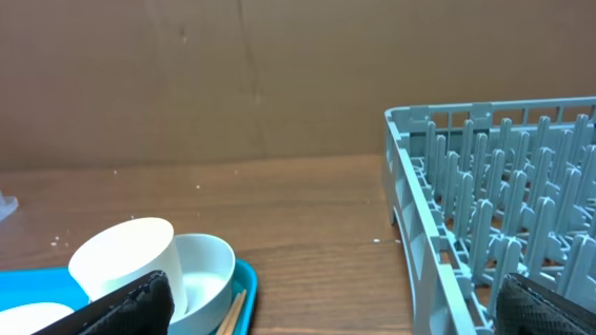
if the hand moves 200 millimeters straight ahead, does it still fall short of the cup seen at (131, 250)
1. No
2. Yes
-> 1. No
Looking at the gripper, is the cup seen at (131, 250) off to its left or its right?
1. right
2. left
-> 2. left
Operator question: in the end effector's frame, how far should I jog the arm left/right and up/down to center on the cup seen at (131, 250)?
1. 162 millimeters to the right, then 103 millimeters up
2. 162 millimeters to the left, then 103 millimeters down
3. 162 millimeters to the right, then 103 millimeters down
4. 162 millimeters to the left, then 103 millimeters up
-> 2. 162 millimeters to the left, then 103 millimeters down
